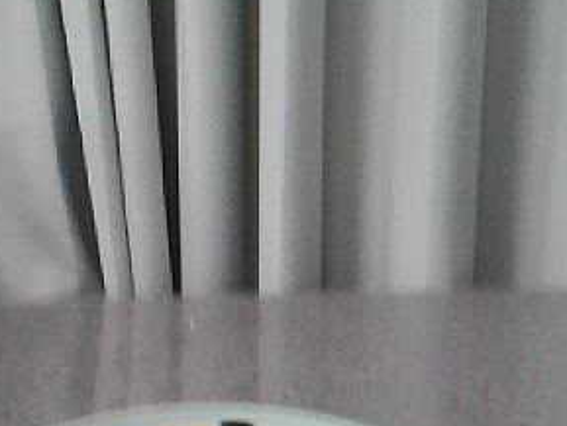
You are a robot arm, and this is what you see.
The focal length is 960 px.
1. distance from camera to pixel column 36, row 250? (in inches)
I'd estimate 27.4 in.
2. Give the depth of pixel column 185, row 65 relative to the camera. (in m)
Estimated at 0.680 m.
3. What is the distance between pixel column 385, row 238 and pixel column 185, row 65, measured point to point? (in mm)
Approximately 195 mm.
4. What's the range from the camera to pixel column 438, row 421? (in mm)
Roughly 476 mm.
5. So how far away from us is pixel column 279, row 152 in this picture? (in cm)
Somewhere near 68.5 cm.
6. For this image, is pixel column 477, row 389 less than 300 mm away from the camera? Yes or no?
no
